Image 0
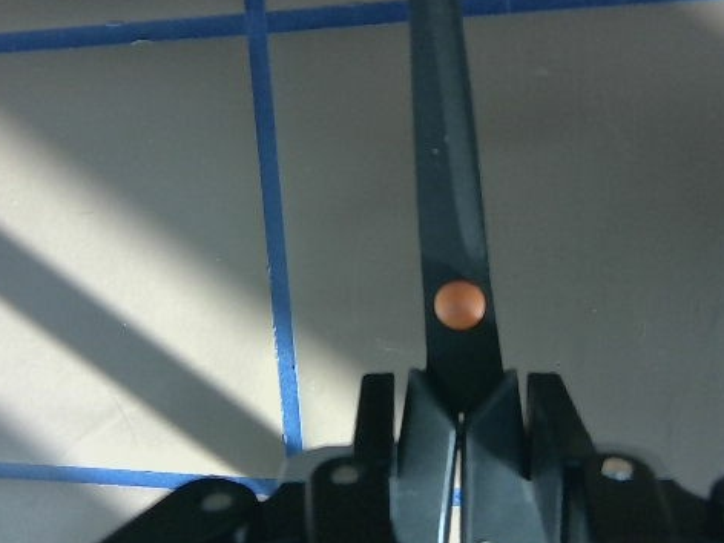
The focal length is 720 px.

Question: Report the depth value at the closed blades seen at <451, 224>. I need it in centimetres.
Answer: 14.0

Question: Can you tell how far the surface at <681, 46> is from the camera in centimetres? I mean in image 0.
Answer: 28.7

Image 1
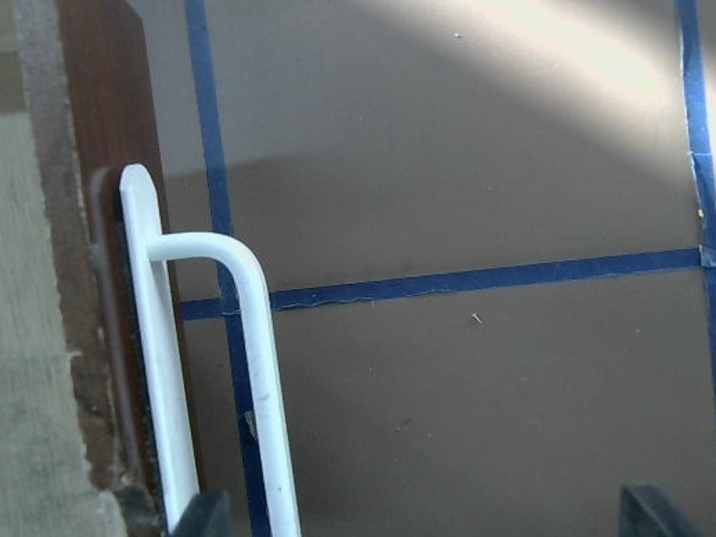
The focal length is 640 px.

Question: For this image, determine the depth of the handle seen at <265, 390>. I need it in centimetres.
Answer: 18.8

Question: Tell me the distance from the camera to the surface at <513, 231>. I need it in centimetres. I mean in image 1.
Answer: 31.9

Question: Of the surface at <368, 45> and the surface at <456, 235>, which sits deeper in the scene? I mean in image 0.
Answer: surface at <368, 45>

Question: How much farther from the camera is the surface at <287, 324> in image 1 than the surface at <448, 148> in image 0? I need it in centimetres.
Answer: 19.2

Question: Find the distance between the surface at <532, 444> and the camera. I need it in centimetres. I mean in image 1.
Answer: 32.2

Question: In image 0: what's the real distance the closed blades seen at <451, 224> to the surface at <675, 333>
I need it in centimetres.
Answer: 22.0

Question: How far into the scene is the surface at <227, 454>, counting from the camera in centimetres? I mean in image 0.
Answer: 39.4

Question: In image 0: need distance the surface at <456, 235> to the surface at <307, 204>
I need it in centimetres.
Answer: 21.3

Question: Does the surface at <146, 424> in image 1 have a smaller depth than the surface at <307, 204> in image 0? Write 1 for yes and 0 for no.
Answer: 1

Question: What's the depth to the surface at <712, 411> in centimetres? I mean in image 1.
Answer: 31.4

